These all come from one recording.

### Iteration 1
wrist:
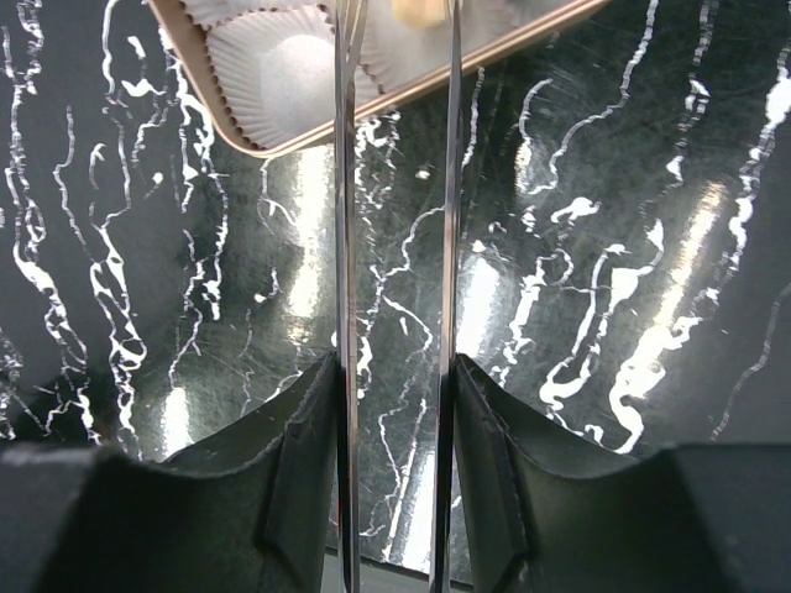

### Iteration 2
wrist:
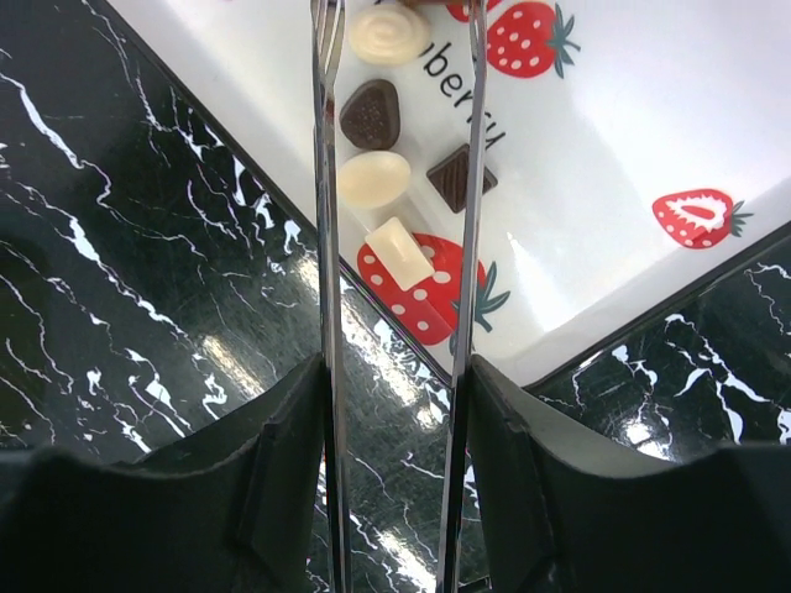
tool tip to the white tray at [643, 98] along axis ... 137 mm
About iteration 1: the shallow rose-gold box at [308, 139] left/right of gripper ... left
